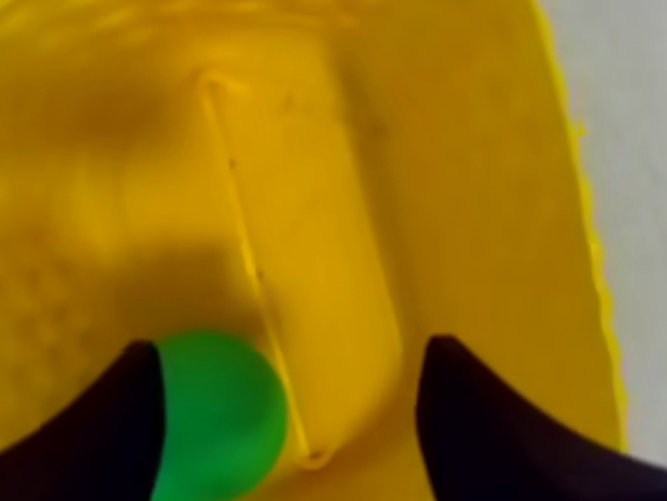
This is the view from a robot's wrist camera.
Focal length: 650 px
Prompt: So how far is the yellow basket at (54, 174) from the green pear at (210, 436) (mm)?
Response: About 106 millimeters

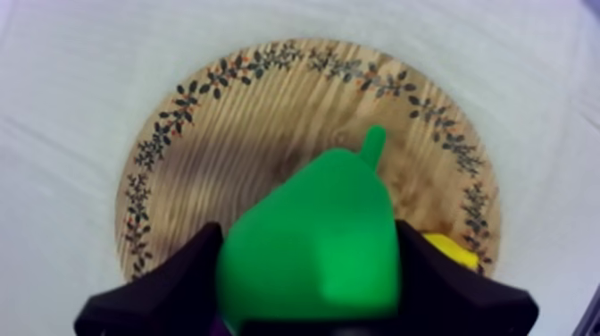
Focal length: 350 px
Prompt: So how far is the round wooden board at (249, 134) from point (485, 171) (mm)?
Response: About 193 millimeters

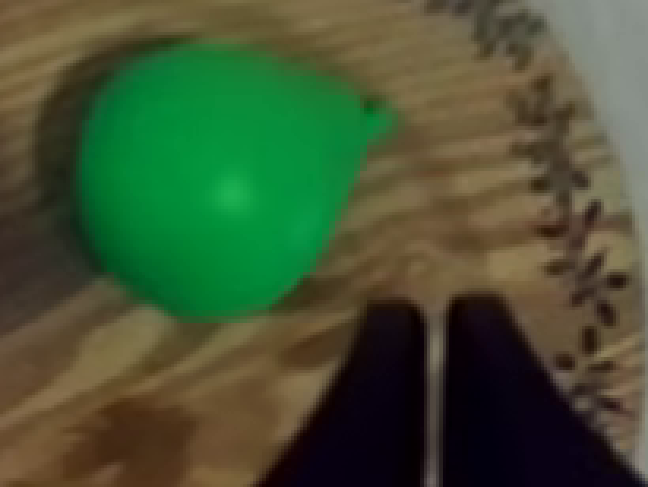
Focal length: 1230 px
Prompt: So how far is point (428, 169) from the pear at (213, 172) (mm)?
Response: About 99 millimeters

